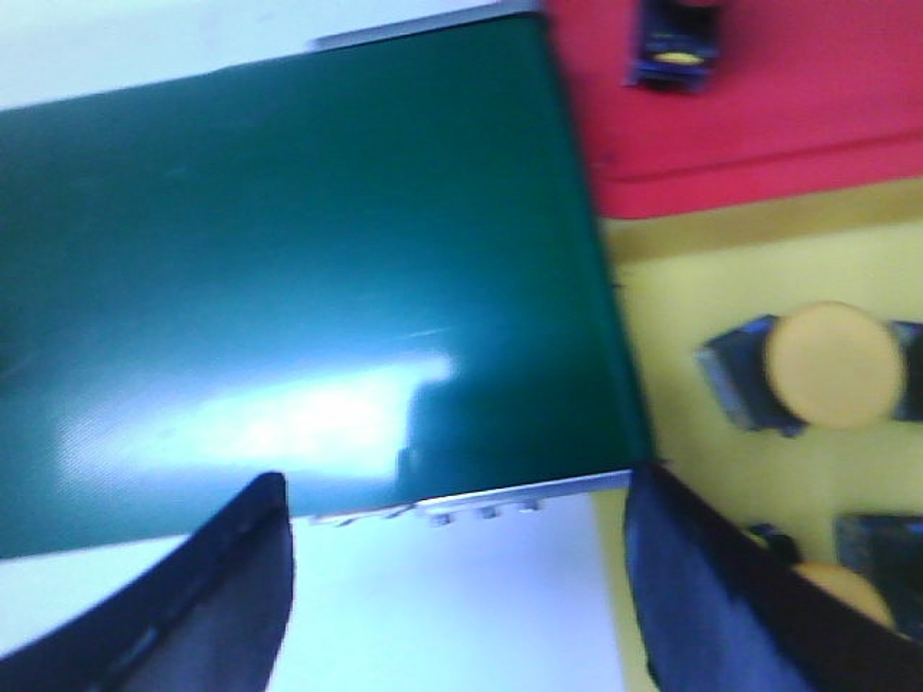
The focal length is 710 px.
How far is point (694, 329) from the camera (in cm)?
29.1
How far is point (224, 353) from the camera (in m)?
0.22
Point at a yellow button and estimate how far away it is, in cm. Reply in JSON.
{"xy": [834, 361], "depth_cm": 21.0}
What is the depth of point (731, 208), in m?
0.29
